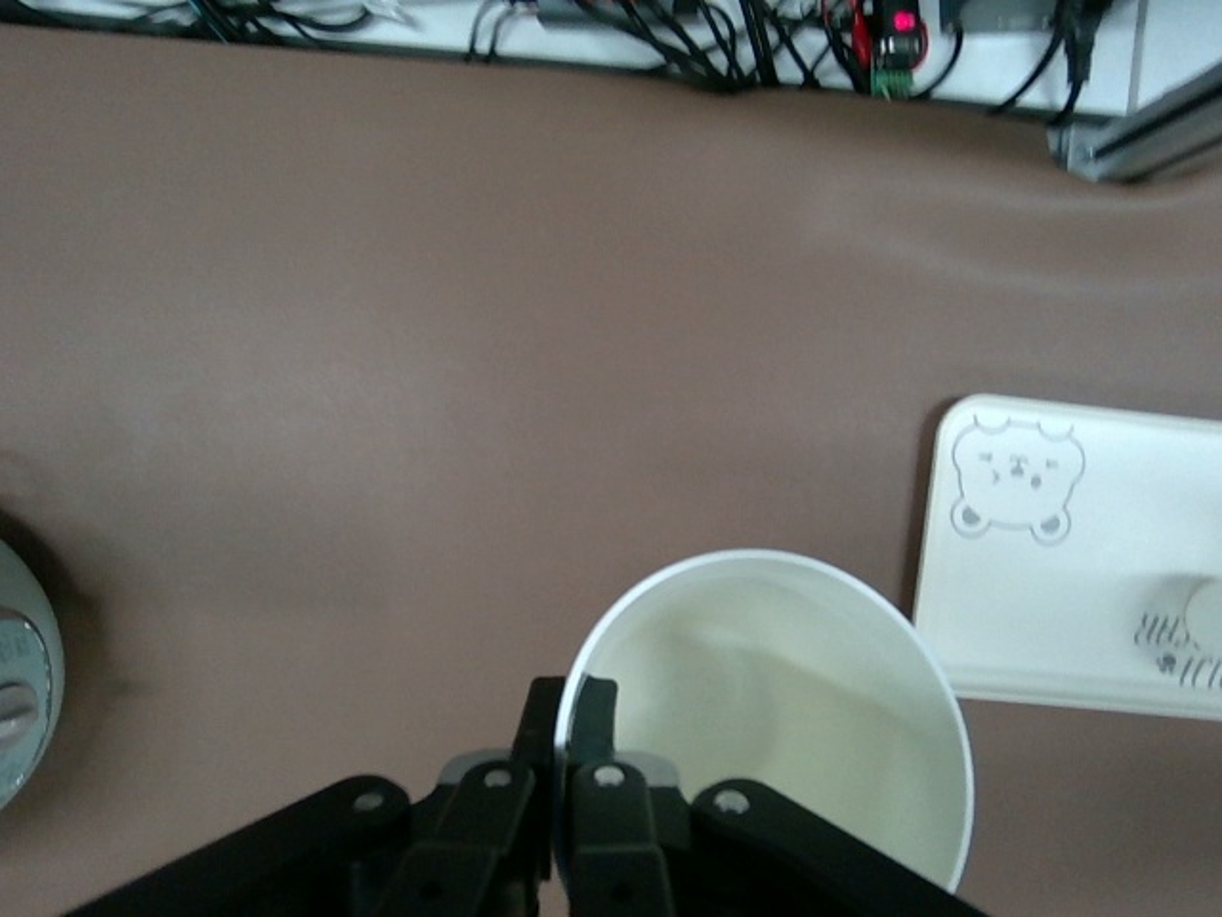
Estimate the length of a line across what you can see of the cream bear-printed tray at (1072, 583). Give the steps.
Physical span ≈ 22.4 cm
Edge pixels: (1064, 704), (1090, 407)
Span in pixels = sqrt((1090 - 1064)^2 + (704 - 407)^2) = 298 px
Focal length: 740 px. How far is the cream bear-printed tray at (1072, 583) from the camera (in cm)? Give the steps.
Distance from the camera = focal length * physical span / span in pixels = 740 * 22.4 / 298 = 55.6 cm
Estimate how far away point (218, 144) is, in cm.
51.0
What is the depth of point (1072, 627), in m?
0.55
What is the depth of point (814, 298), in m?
0.54
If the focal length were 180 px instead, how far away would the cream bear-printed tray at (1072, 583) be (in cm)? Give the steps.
Distance from the camera = focal length * physical span / span in pixels = 180 * 22.4 / 298 = 13.5 cm
